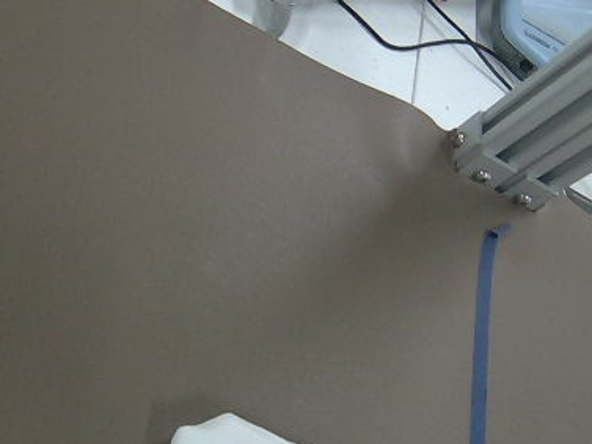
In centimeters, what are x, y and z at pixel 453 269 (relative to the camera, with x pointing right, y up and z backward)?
(8.6, -2.6, -40.4)

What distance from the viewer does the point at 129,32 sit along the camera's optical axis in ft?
1.186

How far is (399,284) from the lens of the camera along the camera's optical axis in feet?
1.244

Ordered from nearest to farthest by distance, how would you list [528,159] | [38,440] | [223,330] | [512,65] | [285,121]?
[38,440] → [223,330] → [285,121] → [528,159] → [512,65]

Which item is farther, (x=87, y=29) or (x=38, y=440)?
(x=87, y=29)

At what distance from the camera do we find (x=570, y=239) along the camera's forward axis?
470mm

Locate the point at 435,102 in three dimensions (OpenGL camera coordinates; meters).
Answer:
(0.119, 0.101, -0.641)

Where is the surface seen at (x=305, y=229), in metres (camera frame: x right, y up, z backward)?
(0.005, -0.004, -0.363)

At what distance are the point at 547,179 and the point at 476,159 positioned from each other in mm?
45

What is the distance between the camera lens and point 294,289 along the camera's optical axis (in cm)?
34.3

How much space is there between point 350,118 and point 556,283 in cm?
16.1

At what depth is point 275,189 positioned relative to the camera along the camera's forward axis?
0.365 metres

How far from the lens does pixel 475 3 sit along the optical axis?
73.8 cm

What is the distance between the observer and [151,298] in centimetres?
30.3

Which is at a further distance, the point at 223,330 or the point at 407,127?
the point at 407,127

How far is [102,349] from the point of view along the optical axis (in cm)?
28.3

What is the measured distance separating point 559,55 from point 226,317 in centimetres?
22.0

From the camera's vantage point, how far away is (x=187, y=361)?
11.76 inches

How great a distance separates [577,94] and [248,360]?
0.212m

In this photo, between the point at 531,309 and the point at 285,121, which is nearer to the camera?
the point at 285,121

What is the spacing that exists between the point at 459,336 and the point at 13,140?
9.39 inches

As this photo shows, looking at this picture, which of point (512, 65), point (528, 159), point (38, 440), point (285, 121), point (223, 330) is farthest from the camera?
point (512, 65)

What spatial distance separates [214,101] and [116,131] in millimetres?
58
